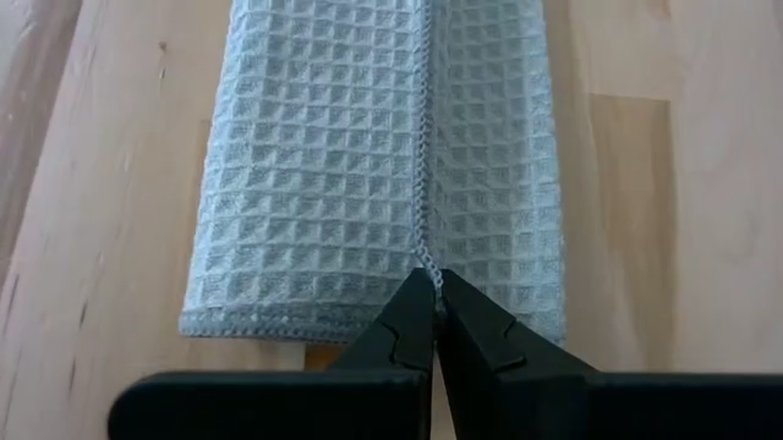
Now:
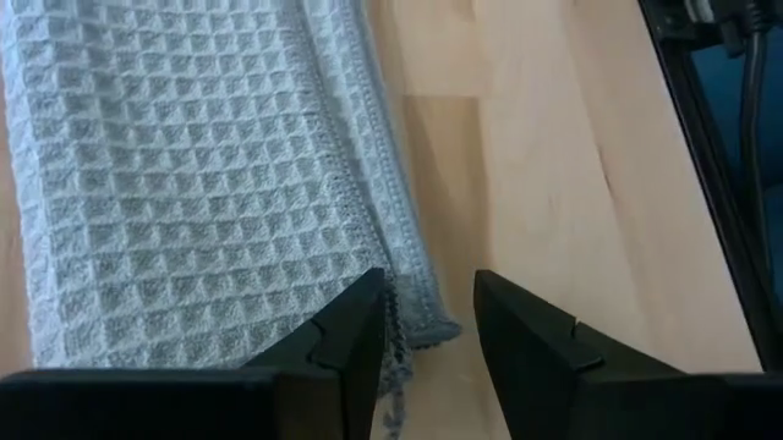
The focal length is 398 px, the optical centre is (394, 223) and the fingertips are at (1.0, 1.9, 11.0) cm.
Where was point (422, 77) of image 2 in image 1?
[610, 77]
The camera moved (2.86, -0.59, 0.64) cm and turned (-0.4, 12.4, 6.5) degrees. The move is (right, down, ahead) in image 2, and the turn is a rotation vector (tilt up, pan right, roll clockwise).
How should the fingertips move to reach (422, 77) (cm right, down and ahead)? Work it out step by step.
In image 1: (610, 77)
Lens distortion: small
Corrected for the turn = (610, 77) rotated by (0.4, -12.4, -6.5) degrees = (493, 69)
Disparity in x = 493 - 422 = 71 px
Pixels from centre = 493 - 394 = 99 px
Depth = (focal length * move right - pixels from centre * move ahead) / disparity = (398 * 2.86 - 99 * 0.64) / 71 = (1138.28 - 63.36) / 71 = 1074.92 / 71 = 15.1 cm
Right of the camera = (x - centre x) * depth / focal length = (422 - 394) * 15.1 / 398 = 1.1 cm
Down from the camera = (y - centre y) * depth / focal length = (77 - 223) * 15.1 / 398 = -5.5 cm
From the fingertips = (right, down, depth) - fingertips = (1.1, -5.5, 15.1) - (1.0, 1.9, 11.0) = (0.1, -7.4, 4.1) cm
Is that point where the fingertips would close? no
